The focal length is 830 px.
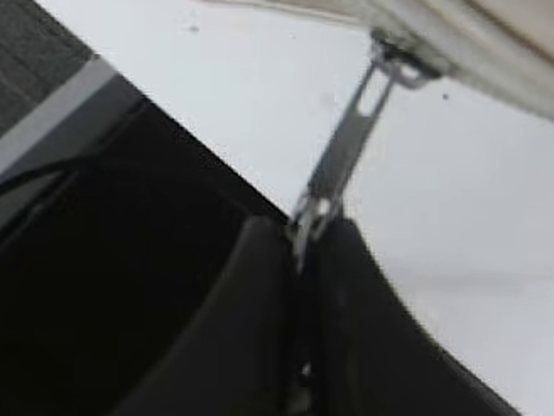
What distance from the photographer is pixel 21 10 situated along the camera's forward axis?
112.1 cm

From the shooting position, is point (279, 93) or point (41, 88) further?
point (41, 88)

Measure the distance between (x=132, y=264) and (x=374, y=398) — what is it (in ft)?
1.51

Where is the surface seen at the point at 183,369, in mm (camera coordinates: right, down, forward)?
(-9, 15, 83)

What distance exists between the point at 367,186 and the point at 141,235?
0.969ft

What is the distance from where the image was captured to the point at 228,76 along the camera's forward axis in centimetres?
27.2

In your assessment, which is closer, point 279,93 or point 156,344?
point 279,93

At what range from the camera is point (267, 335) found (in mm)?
89

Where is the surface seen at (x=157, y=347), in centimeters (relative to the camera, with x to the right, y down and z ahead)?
(-6.7, 7.8, 48.6)

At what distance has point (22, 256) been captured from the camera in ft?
1.76

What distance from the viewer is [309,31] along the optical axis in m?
0.26

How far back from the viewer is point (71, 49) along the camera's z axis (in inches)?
43.88

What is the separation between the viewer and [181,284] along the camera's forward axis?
0.51 meters

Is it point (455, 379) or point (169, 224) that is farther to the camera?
point (169, 224)

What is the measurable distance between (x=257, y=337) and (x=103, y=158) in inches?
21.55

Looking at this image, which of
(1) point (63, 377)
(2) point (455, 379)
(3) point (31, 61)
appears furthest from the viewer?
(3) point (31, 61)

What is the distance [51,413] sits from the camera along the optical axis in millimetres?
443

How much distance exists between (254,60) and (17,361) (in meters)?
0.28

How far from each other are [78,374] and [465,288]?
27.0cm

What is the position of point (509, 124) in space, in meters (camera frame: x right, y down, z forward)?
(0.070, -0.025, 0.248)

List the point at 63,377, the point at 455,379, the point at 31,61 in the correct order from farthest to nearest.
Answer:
the point at 31,61
the point at 63,377
the point at 455,379

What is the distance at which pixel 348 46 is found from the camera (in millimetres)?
256

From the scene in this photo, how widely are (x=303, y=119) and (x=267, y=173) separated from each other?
0.076 ft
